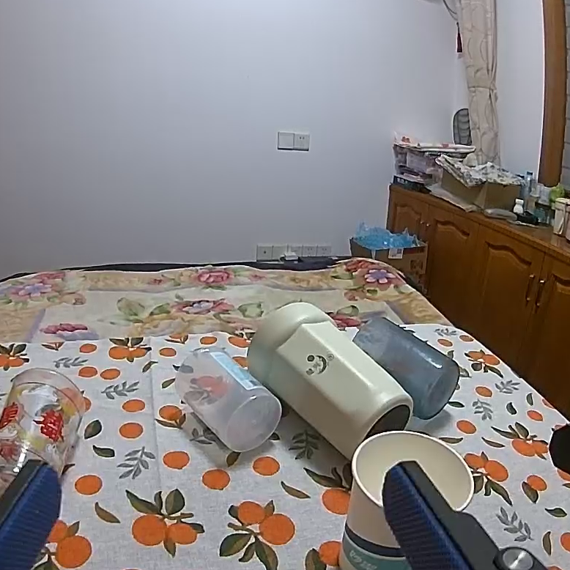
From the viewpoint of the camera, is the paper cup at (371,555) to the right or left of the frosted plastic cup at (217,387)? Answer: Right
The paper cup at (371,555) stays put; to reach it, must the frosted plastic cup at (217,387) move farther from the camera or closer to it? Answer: Closer
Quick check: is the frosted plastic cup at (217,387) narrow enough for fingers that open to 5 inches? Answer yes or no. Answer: Yes
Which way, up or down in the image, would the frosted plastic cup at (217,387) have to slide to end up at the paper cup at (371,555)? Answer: Down
